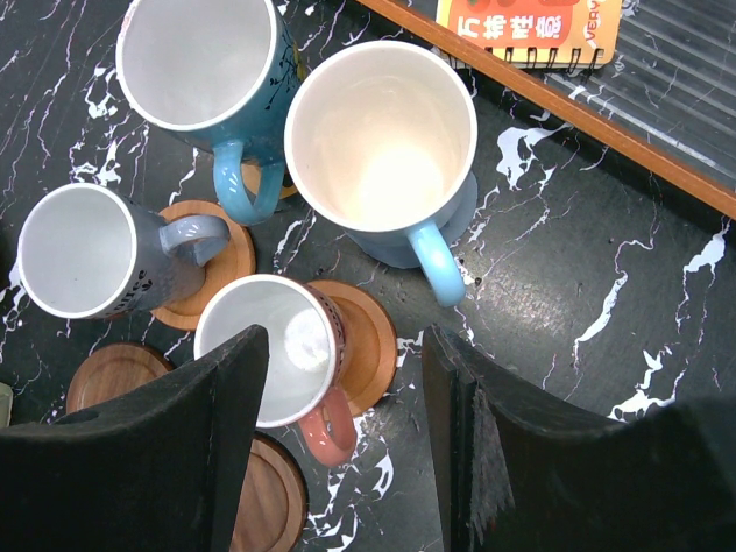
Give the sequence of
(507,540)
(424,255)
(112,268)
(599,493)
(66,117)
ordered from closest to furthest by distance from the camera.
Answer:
(599,493)
(507,540)
(424,255)
(112,268)
(66,117)

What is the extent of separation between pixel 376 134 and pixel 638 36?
19.1cm

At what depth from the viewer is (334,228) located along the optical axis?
0.993 feet

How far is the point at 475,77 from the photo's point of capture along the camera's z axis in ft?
0.96

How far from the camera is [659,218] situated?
268mm

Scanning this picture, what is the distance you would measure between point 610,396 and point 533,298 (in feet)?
0.23

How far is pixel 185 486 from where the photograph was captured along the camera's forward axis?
0.254 ft

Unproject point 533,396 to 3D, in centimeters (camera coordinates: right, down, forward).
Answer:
(3.1, 2.3, 8.5)

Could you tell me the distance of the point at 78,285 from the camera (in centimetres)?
25.2

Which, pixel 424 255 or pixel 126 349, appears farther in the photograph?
pixel 126 349

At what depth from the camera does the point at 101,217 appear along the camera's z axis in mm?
259

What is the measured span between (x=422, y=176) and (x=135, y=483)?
0.16 metres

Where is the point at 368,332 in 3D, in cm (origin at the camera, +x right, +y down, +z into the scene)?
(0.0, 3.5, 28.6)

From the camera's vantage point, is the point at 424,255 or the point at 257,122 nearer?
the point at 424,255

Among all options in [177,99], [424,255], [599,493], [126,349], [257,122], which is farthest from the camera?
[126,349]

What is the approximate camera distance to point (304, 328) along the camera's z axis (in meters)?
0.29

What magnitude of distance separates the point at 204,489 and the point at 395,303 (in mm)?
212

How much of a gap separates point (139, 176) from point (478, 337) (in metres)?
0.26

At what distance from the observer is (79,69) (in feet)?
1.14

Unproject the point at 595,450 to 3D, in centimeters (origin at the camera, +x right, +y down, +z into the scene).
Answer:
(2.3, 1.7, 4.5)

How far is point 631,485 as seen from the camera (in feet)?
0.14

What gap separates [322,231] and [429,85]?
13.1 cm

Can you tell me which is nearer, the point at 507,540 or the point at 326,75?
the point at 507,540
